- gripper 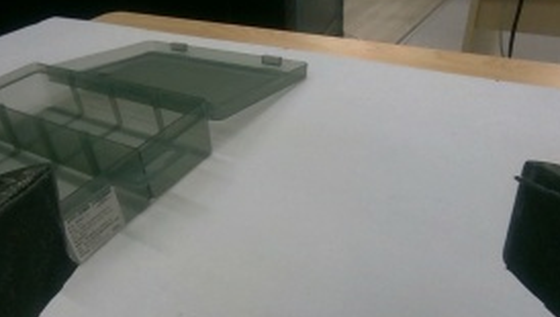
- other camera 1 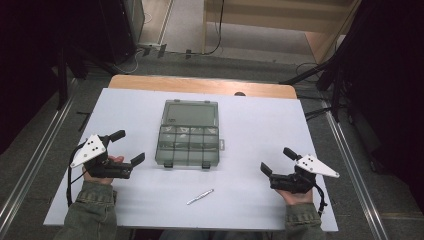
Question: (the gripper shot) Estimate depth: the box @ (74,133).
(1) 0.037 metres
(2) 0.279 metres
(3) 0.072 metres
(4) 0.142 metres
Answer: 2

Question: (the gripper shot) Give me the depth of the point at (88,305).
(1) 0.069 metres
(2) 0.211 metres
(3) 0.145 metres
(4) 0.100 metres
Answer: 2

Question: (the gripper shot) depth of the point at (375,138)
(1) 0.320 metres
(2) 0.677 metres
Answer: 1

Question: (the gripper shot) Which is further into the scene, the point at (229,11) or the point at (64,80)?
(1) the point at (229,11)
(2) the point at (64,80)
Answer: 1

